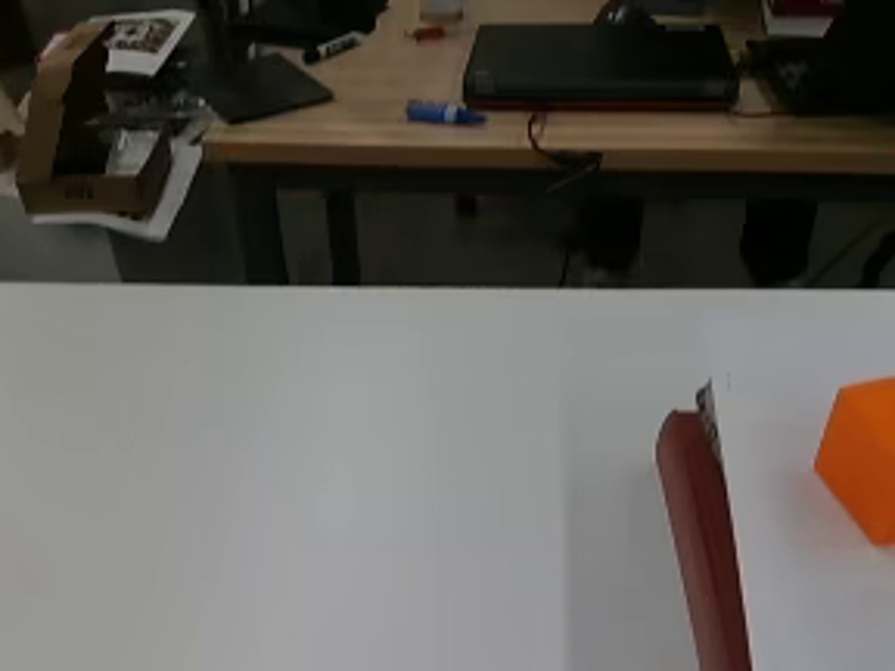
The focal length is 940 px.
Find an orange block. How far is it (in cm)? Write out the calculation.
Location: (856, 464)
Opposite edges: (856, 386), (856, 520)
Span in the image = 520 - 386 = 134 px
Actual span: about 6.0 cm
Distance from the camera = focal length * actual span / span in the image = 940 * 6.0 / 134 = 42.1 cm
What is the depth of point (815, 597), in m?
0.40
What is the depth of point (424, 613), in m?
0.51
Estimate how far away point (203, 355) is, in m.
0.70
